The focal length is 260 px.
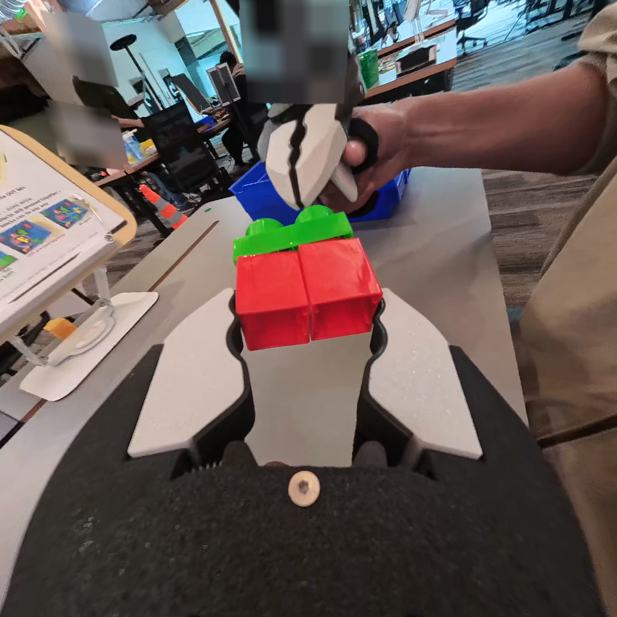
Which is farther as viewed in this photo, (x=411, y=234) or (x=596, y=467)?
(x=411, y=234)

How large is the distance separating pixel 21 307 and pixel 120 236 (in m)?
0.168

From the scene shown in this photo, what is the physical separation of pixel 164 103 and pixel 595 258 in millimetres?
6648

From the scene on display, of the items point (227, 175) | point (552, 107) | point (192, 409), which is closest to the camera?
point (192, 409)

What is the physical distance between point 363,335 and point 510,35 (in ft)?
21.658

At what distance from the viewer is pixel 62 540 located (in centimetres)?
4.6

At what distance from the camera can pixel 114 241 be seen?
15.80 inches

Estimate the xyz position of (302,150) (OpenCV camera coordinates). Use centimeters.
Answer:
(-0.4, -10.2, 16.8)

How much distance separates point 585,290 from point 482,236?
132mm

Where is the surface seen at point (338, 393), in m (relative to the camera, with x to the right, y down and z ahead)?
(0.028, 0.079, 0.242)

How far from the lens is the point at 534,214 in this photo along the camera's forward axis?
134.1 centimetres

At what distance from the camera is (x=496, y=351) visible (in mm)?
219

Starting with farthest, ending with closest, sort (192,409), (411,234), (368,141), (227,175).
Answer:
(227,175), (411,234), (368,141), (192,409)

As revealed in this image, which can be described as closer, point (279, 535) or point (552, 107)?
point (279, 535)

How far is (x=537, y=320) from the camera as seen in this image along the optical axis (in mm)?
250

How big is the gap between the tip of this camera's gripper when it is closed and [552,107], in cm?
31.6

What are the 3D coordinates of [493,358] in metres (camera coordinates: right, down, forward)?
(0.154, 0.042, 0.216)

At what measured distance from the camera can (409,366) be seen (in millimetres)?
80

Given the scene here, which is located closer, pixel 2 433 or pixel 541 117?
pixel 541 117

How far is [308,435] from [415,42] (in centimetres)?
276.0

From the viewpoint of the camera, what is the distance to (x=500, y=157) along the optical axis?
276mm

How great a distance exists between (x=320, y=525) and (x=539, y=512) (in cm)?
4.2

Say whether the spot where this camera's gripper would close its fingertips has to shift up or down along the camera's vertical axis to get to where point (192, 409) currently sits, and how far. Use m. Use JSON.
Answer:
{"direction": "down", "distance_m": 0.036}

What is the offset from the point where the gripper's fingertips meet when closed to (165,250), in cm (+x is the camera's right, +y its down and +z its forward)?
(-37.0, -14.2, 52.7)

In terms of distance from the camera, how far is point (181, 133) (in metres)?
2.442

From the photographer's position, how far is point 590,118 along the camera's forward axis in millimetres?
249

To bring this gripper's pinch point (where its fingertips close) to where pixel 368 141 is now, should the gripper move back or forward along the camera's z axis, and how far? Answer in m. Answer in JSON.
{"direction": "forward", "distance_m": 0.047}
